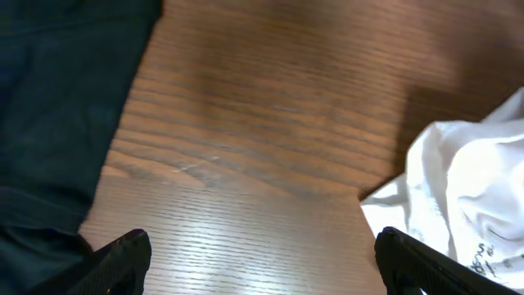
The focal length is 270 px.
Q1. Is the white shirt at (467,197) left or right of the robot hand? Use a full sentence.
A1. With respect to the fingers, the white shirt at (467,197) is located on the right.

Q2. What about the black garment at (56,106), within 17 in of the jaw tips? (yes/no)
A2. Yes.

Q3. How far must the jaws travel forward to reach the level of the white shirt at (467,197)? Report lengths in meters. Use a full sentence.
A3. In the gripper's forward direction, the gap from the tips to the white shirt at (467,197) measures 0.081 m.

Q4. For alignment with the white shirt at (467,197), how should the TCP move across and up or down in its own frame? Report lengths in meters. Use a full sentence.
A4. It's 0.144 m to the right and 0.041 m down in the gripper's frame.

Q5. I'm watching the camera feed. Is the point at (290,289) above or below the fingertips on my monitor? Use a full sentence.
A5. The point at (290,289) appears below the fingertips in the photo.

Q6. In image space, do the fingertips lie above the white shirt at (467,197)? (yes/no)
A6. No.

